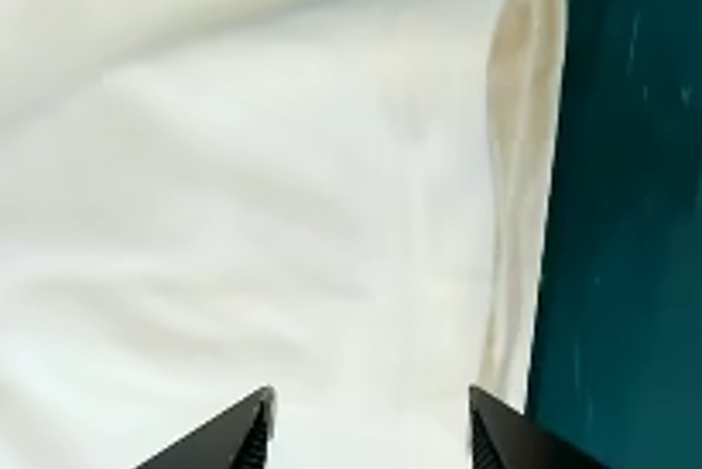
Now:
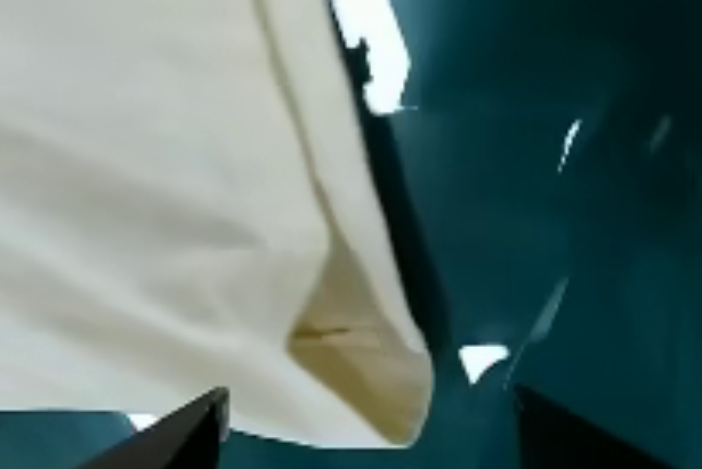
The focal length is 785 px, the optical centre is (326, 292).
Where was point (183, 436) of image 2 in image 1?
on the gripper
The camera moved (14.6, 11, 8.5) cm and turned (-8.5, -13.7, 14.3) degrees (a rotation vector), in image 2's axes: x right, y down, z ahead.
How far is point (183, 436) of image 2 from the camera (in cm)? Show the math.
In image 1: it moves with the camera, so can't triangulate
Depth by eye ≈ 14.0 cm
